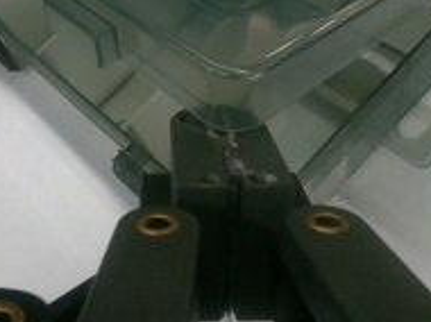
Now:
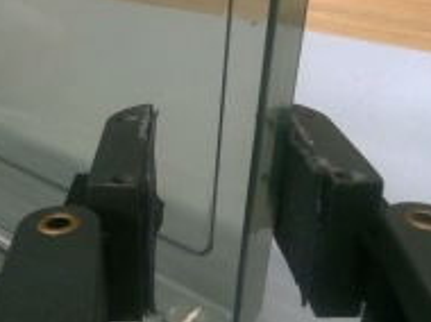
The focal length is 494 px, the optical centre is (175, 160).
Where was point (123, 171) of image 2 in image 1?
moved
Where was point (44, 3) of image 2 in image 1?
out of view
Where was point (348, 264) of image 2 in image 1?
on the gripper
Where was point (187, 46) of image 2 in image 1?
out of view
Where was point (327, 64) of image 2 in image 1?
out of view
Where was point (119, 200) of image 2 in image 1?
on the gripper
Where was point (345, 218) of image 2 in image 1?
on the gripper
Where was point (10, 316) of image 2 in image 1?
on the gripper
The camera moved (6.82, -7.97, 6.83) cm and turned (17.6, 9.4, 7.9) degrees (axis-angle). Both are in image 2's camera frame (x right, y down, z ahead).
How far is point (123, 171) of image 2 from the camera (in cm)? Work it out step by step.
Match in image 1: it moved, so can't triangulate
Depth by eye ≈ 7.9 cm
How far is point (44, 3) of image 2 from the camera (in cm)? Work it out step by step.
Match in image 1: out of view, so can't triangulate
Depth by eye ≈ 12.0 cm
